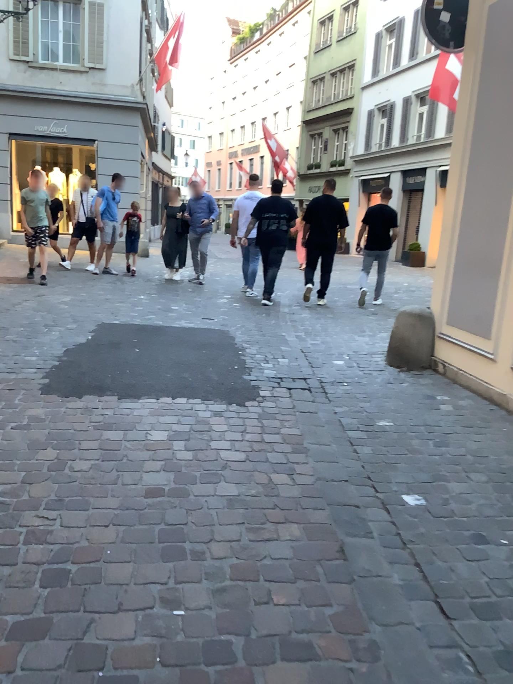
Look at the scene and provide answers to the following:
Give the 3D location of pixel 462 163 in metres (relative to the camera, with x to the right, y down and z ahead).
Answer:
(1.50, -1.25, 4.15)

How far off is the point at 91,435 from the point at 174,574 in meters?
1.23

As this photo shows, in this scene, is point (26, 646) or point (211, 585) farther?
point (211, 585)

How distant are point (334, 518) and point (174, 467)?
778 mm

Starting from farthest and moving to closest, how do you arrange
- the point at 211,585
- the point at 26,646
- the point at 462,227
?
1. the point at 462,227
2. the point at 211,585
3. the point at 26,646

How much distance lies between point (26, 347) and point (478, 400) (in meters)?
3.39

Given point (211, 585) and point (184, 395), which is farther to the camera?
point (184, 395)

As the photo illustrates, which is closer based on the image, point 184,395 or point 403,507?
point 403,507

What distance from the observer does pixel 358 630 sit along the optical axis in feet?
5.59

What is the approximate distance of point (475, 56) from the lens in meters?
3.98

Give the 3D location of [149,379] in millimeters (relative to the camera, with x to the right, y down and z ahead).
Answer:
(-725, 308, 3914)

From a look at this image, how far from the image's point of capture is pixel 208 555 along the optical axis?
2.00 metres

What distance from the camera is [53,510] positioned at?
7.23 feet

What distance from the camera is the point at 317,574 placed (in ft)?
6.41

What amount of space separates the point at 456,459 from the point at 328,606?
142 centimetres

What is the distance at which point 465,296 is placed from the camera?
4184 millimetres

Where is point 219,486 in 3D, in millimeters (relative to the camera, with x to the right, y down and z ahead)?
(-160, 667, 2510)

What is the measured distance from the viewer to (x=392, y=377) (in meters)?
4.36

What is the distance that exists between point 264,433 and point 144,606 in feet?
5.02

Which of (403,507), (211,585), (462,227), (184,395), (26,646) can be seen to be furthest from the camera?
(462,227)

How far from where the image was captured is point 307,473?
2729mm

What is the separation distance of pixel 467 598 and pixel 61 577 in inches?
52.0

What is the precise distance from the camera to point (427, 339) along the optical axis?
4652mm
